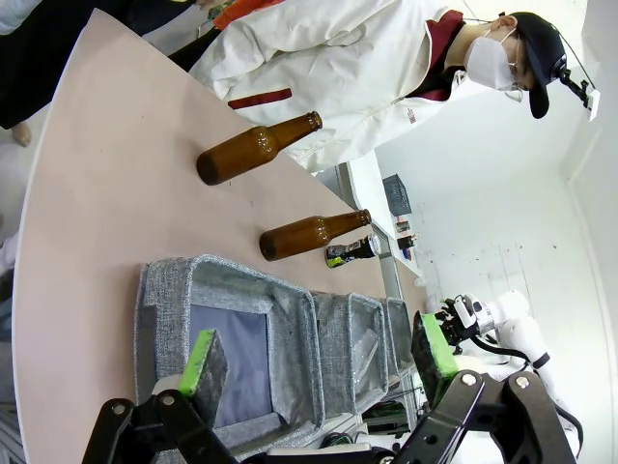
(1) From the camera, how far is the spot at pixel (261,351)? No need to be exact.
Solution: About 20 inches
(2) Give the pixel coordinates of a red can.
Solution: I don't see any red can in this image.
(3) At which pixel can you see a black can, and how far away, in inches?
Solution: (349,253), 32 inches
